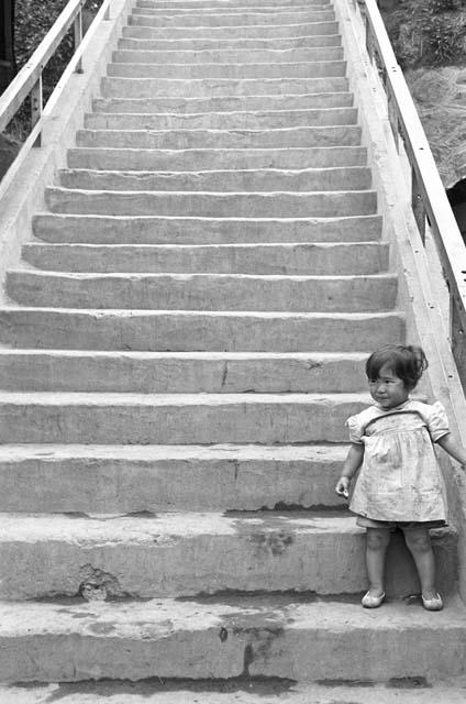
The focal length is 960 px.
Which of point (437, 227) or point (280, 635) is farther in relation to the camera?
point (437, 227)

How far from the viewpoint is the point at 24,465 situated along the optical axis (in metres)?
3.81

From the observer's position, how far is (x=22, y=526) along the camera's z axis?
11.9ft

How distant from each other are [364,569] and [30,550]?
1.20m

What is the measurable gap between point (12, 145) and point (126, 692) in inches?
332

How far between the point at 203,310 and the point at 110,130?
2.56 m

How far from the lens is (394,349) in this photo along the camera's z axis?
3371 millimetres

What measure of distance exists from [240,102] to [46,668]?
525 cm

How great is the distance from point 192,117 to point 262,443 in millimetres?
3765

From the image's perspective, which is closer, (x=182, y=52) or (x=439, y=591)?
(x=439, y=591)

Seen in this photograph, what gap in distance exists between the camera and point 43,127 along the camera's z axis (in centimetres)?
639

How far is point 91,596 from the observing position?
11.3 feet

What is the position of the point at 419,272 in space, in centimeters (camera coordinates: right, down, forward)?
(91, -39, 468)

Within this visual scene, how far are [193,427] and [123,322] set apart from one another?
0.82m

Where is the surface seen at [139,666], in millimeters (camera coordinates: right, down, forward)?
(-310, 1035, 3176)

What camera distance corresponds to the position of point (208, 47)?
29.3ft

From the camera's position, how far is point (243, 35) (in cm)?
927

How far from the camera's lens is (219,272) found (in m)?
5.25

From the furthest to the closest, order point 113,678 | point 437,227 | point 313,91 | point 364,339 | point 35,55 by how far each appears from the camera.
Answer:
point 313,91
point 35,55
point 364,339
point 437,227
point 113,678

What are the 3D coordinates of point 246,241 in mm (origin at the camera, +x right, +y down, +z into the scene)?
(79, -633, 5523)

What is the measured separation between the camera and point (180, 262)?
524cm

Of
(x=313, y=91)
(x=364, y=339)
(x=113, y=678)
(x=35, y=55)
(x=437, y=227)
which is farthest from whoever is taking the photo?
(x=313, y=91)
